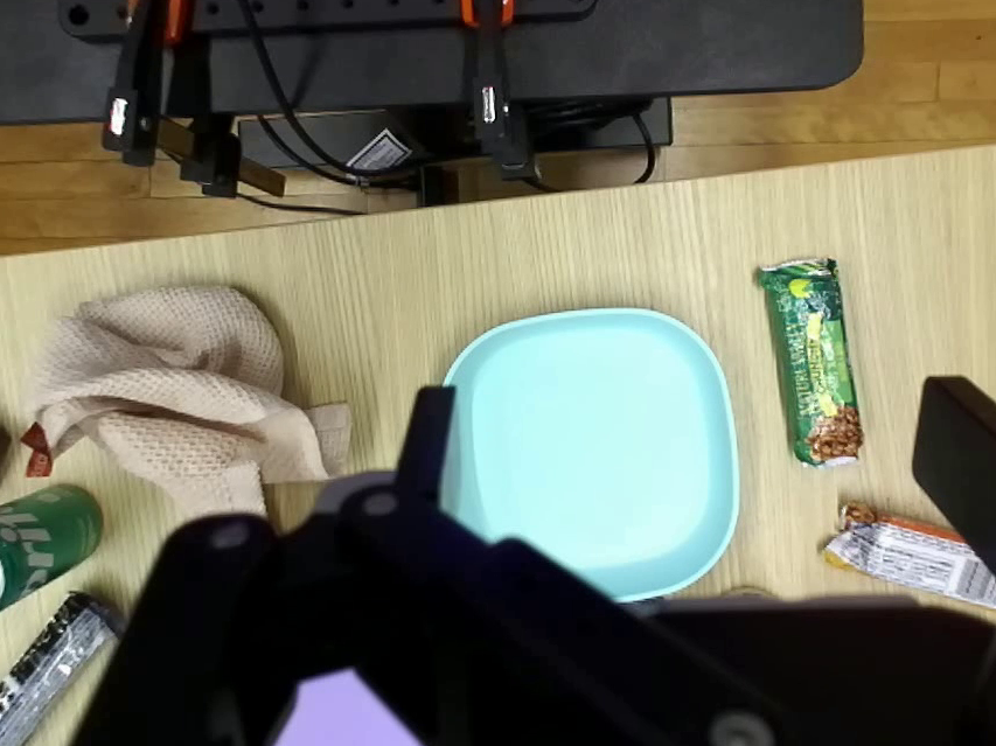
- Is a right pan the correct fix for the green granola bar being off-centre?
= yes
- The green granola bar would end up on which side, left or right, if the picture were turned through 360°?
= right
